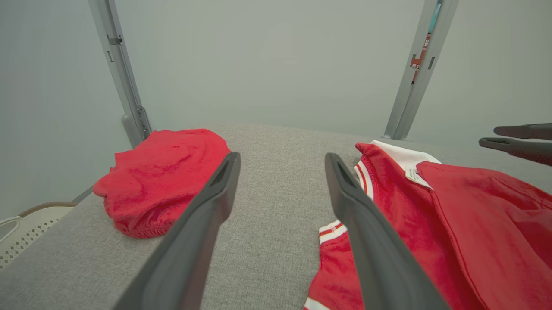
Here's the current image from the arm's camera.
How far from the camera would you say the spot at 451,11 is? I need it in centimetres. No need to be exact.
51
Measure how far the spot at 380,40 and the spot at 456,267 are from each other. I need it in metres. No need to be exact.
0.59
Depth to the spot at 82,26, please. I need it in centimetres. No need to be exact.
55
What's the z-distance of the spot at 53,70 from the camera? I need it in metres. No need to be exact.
0.50
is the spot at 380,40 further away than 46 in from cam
No
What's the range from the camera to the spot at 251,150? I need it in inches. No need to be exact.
14
